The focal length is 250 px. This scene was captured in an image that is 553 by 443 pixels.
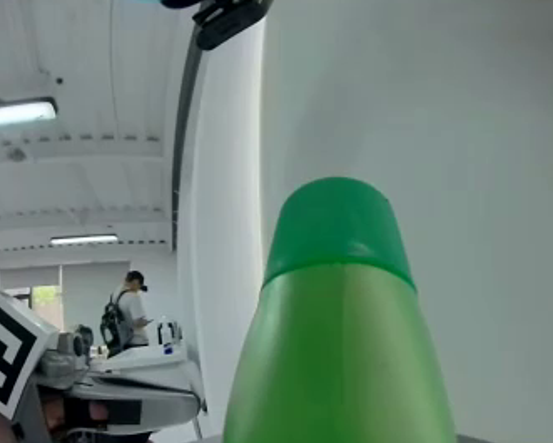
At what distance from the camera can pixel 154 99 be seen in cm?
254.4

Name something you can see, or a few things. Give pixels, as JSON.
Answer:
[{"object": "cleaner bottle", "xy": [339, 420]}]

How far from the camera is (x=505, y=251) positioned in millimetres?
158

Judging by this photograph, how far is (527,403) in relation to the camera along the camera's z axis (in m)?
0.102

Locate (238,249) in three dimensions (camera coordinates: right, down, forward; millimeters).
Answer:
(-112, 79, 744)

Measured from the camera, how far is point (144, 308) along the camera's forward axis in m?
2.606

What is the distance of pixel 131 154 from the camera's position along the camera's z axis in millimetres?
2985

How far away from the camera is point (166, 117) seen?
8.266ft

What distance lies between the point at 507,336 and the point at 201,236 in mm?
713

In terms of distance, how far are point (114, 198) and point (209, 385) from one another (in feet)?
14.340

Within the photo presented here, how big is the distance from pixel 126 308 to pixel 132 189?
7.003ft

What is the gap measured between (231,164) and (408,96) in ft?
2.010

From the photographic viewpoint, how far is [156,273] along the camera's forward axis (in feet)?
20.257

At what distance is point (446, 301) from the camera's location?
0.202m

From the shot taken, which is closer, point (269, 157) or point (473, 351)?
point (473, 351)

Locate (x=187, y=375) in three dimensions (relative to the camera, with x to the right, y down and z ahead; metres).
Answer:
(-0.634, 0.963, 1.471)

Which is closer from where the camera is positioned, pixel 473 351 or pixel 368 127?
pixel 473 351

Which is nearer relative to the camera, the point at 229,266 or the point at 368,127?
the point at 368,127
